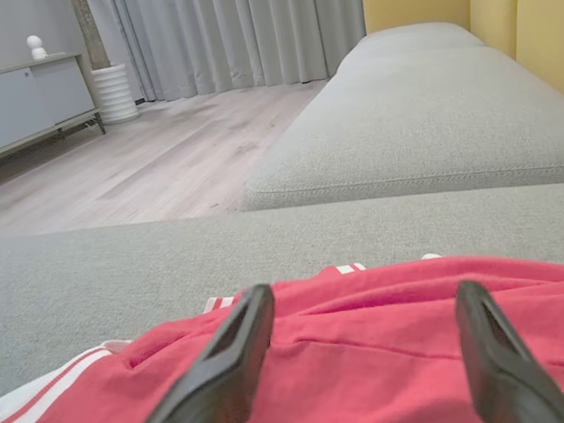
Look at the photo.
### Given 2000mm, is the spot at <224, 12> nearer the camera than that?
no

### depth from camera for the spot at <488, 385>
[millimeters]
around 75mm

### Is the camera closer to the spot at <71, 208> than to the spot at <355, 124>?
no

### The spot at <355, 124> and the spot at <224, 12>: distance? [millimeters]
around 3342mm

### How far away from the viewer does the spot at <176, 179> sit? [millimeters]
around 1938mm

### Range to the spot at <298, 166>? [millimeters]
around 650mm

### what is distance of the spot at <379, 125> to the camera
[millimeters]
around 689mm

### How far is the spot at <71, 208> located from the spot at <298, 166>? [millimeters]
around 1473mm

